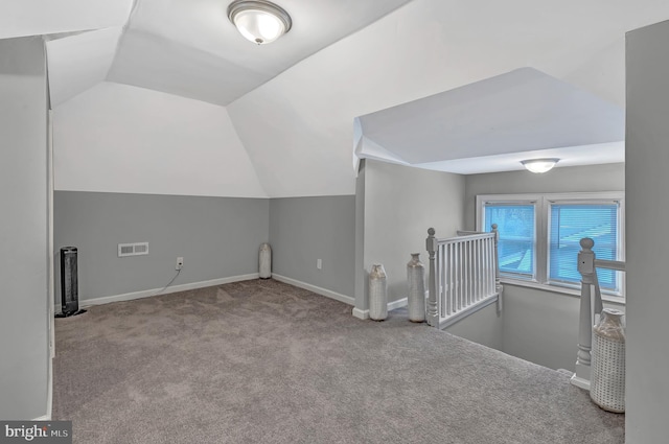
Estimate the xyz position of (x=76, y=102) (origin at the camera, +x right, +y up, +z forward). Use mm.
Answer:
(-2334, 1079, 2871)

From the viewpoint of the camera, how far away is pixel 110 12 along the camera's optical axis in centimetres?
163

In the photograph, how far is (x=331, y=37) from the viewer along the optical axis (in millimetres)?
2051

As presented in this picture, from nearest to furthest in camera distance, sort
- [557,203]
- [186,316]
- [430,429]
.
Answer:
[430,429]
[186,316]
[557,203]

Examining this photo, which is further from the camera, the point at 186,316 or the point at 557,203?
the point at 557,203

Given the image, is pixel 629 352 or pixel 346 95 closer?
pixel 629 352

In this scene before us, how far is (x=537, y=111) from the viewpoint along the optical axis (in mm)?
2270

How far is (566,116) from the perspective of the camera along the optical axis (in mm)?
2281

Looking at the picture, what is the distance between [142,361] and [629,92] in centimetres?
328

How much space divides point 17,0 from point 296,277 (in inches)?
151

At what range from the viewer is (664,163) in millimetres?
1294

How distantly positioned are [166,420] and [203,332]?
122 cm

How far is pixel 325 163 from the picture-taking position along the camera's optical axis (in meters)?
3.46

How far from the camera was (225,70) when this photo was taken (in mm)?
2586

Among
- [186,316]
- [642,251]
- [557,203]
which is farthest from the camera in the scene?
[557,203]

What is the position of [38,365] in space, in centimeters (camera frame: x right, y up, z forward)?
(-146, -71, 156)

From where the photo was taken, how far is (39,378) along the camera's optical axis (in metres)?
1.57

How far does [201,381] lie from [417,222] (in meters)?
2.93

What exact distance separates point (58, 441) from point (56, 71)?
7.06 feet

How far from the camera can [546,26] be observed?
5.06ft

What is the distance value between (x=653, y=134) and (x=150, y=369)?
10.3ft

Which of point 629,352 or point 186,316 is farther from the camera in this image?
point 186,316

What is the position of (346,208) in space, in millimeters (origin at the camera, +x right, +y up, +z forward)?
(147, 166, 3881)
